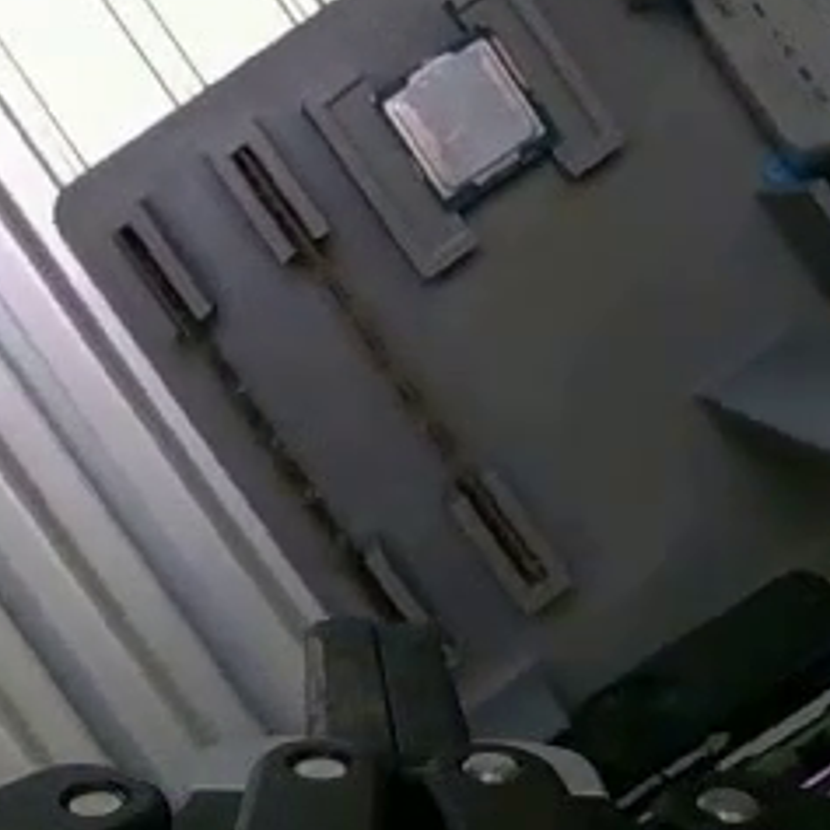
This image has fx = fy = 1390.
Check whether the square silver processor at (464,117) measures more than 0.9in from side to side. Yes
